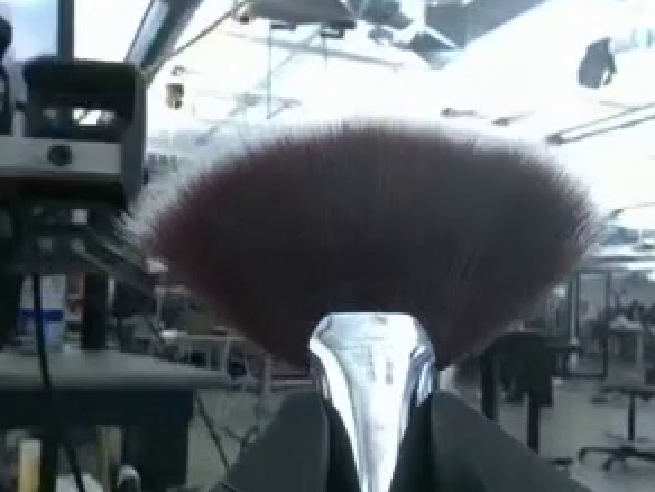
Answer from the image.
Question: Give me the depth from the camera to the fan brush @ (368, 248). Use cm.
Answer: 11.8

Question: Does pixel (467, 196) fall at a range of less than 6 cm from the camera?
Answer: no

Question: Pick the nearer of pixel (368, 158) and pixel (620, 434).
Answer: pixel (368, 158)

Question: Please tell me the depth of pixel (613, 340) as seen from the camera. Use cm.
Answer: 537.1

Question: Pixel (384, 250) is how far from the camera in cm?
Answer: 11.8

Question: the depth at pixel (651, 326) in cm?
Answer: 530.4

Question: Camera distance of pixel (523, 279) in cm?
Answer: 11.9

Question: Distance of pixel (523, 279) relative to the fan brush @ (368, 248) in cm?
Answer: 2.6

